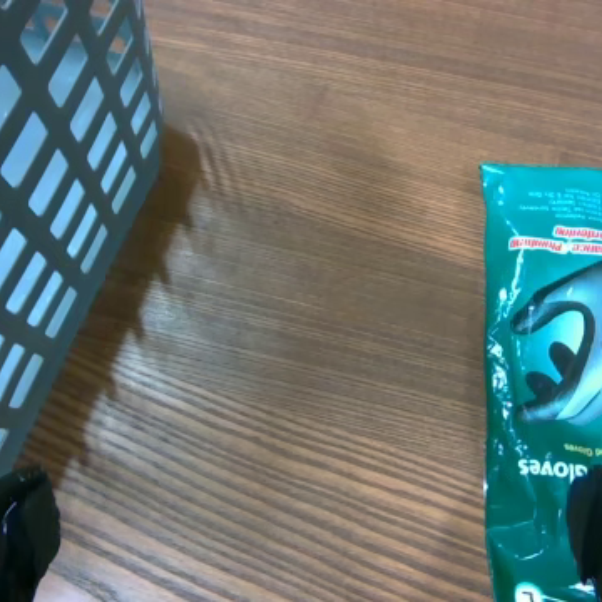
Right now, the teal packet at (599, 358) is 25 cm from the gripper tips.
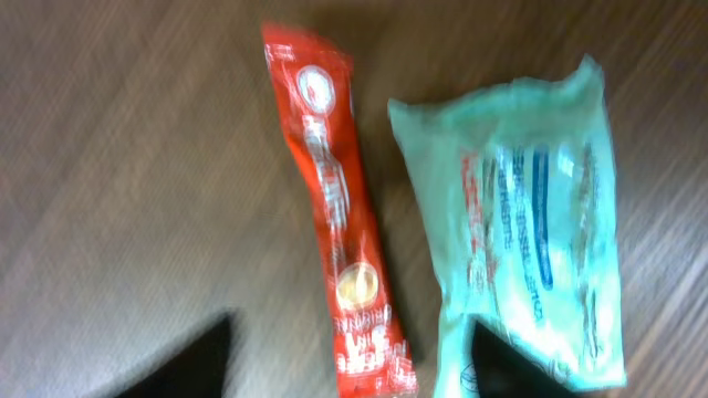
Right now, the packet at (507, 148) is 8 cm from the gripper tips.
